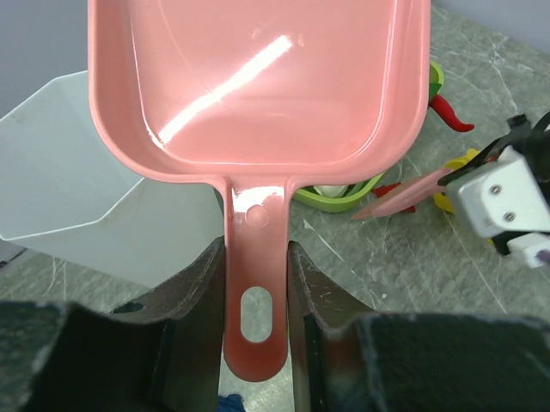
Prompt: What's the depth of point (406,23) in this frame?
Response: 15 centimeters.

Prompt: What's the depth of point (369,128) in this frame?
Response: 16 centimeters.

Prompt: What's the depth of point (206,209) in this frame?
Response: 42 centimeters.

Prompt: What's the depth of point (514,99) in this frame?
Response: 62 centimeters.

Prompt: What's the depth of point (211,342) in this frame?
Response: 10 centimeters.

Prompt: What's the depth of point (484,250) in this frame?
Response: 49 centimeters.

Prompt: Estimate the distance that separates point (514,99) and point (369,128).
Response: 63 centimeters.

